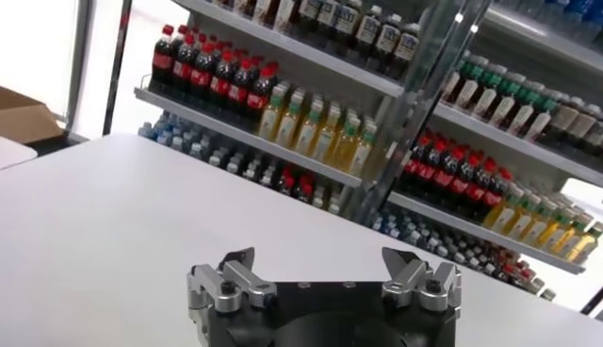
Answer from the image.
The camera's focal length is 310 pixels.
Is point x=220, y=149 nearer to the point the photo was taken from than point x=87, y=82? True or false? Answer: True.
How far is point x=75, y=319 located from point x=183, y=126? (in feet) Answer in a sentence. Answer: That's roughly 3.8 feet.
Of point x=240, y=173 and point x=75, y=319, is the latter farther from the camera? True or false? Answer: False.
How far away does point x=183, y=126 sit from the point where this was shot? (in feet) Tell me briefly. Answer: 4.4 feet or so.
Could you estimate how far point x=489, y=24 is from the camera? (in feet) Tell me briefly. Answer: Around 3.5 feet.
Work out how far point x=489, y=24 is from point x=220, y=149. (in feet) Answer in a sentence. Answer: I get 3.6 feet.
